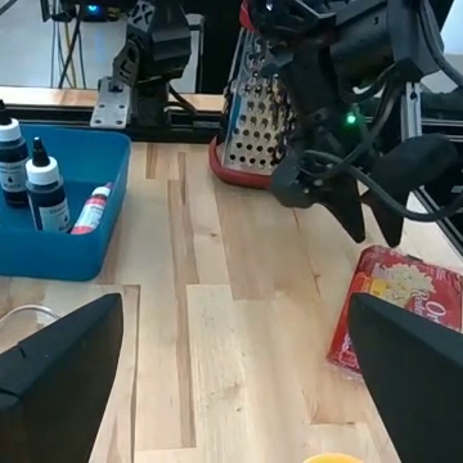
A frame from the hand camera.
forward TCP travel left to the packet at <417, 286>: 262 mm
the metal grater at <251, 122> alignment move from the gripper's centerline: Right: 47 mm, then up: 12 mm
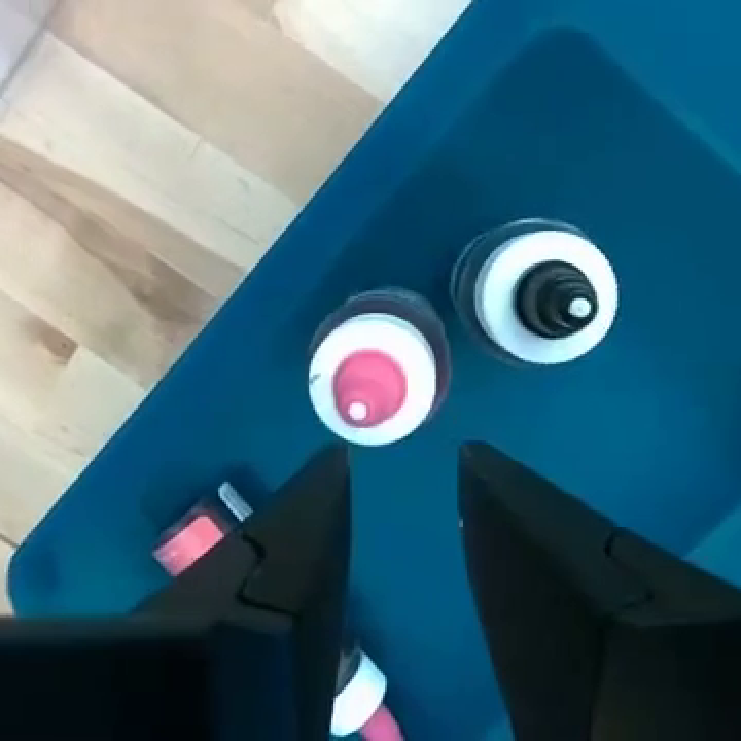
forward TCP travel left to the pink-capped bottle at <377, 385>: 30 mm
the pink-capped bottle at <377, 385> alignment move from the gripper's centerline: Left: 6 mm, then up: 4 mm
